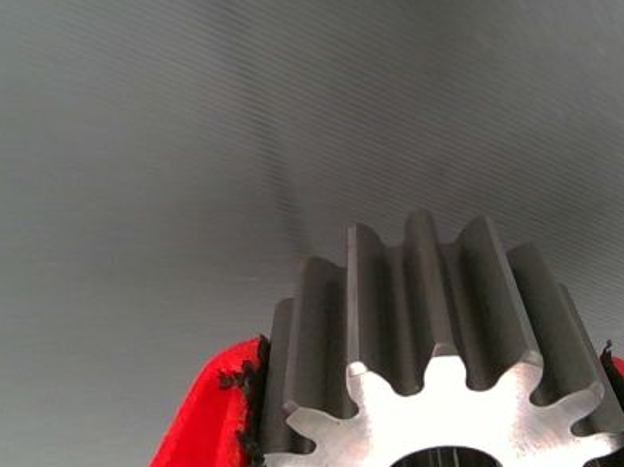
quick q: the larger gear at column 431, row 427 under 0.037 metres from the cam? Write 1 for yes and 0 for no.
0
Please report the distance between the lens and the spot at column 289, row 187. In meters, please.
0.133
